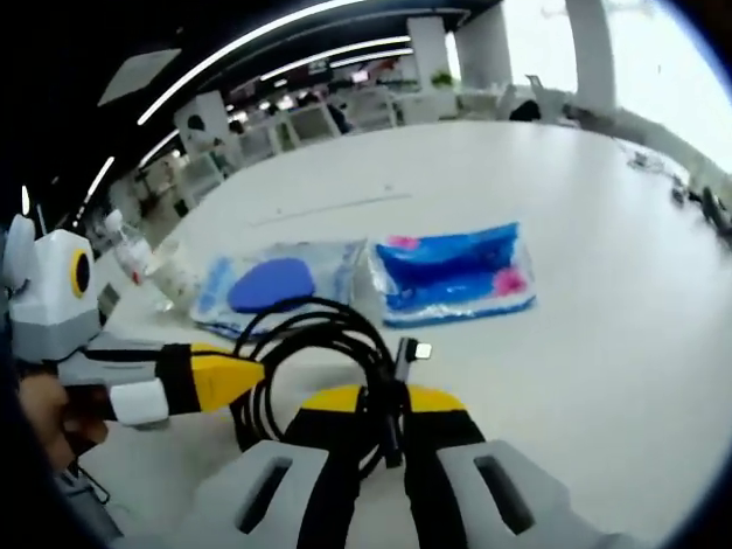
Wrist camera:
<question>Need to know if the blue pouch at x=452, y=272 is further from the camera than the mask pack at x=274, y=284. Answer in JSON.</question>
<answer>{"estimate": false}</answer>
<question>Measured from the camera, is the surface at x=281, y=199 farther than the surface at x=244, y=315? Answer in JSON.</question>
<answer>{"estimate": true}</answer>
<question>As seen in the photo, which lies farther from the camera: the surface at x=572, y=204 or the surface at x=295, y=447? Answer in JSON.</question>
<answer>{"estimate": "surface at x=572, y=204"}</answer>
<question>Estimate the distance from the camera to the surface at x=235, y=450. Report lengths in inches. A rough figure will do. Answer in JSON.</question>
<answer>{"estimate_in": 5}</answer>
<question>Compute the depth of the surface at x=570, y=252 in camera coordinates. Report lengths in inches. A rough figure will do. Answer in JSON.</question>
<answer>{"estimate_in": 8}</answer>
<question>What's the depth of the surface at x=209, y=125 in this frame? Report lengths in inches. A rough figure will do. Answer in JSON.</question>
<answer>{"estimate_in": 146}</answer>
